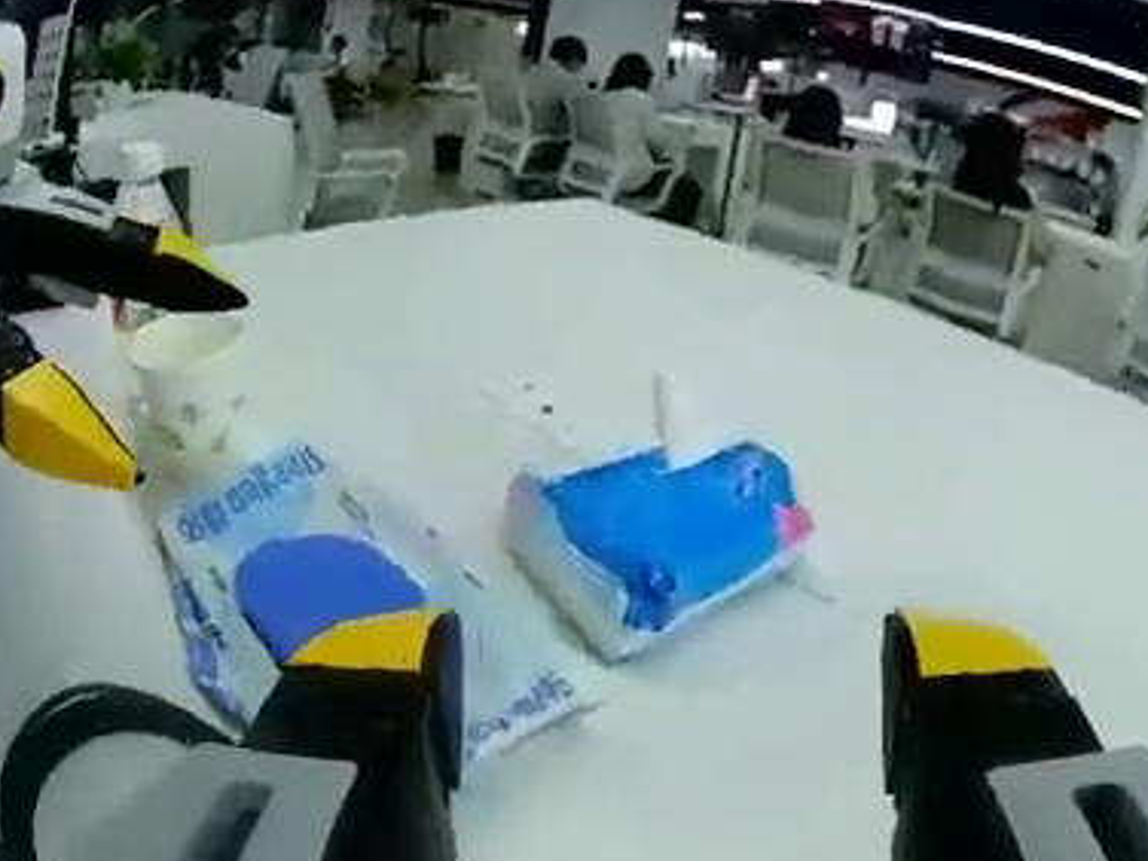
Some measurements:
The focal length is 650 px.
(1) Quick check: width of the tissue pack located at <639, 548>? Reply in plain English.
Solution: The tissue pack located at <639, 548> has a width of 8.0 cm.
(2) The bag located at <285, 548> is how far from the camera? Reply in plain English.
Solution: The distance from the camera to the bag located at <285, 548> is 26.6 cm.
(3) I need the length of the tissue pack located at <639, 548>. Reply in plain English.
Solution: The estimate for the length of the tissue pack located at <639, 548> is 13.5 cm.
